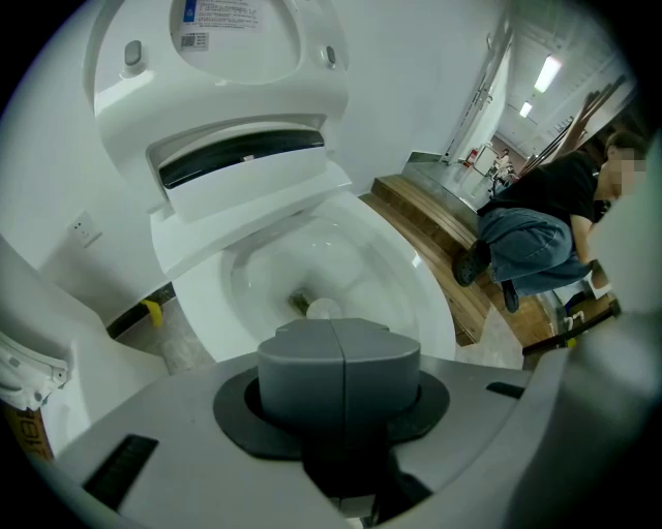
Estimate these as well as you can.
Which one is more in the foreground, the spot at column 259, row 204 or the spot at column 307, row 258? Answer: spot at column 259, row 204
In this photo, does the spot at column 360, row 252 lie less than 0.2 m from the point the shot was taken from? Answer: no
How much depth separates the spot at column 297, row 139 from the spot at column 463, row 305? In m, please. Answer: 0.383
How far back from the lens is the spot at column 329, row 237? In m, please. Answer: 0.397
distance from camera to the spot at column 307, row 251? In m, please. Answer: 0.406
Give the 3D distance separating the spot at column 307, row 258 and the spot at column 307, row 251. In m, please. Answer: 0.020
